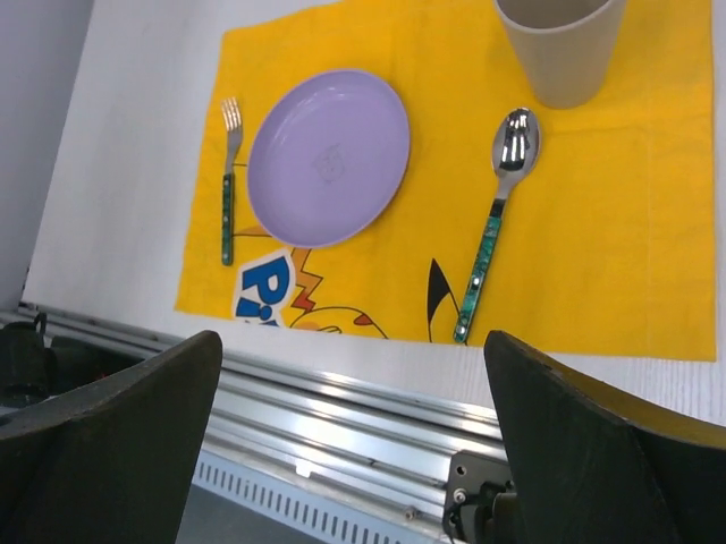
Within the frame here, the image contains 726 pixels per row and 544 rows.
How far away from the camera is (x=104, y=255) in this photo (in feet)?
2.147

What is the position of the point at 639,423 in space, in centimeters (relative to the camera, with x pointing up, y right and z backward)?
(-2.5, 4.7, -7.4)

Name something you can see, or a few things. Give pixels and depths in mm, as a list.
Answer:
- plate (330, 156): 495 mm

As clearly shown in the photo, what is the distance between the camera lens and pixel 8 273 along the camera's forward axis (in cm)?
77.3

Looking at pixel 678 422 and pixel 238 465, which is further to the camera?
pixel 238 465

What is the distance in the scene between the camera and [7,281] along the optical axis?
2.536ft

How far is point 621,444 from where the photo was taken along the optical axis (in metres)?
0.072

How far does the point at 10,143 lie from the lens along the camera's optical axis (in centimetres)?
75.5

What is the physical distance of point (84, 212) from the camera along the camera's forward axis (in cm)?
69.6

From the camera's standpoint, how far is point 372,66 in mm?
491

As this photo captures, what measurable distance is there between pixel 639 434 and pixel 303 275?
433mm

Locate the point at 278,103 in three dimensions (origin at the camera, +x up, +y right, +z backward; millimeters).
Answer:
(202, -99, -520)

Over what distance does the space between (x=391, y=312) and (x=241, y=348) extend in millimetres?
191

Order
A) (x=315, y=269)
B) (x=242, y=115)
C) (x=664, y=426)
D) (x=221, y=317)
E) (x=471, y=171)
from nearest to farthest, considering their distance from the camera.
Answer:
(x=664, y=426) → (x=471, y=171) → (x=315, y=269) → (x=221, y=317) → (x=242, y=115)

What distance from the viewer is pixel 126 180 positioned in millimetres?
660

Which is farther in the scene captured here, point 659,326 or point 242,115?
point 242,115

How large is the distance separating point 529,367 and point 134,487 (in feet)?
0.309

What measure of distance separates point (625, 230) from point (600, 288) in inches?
1.98
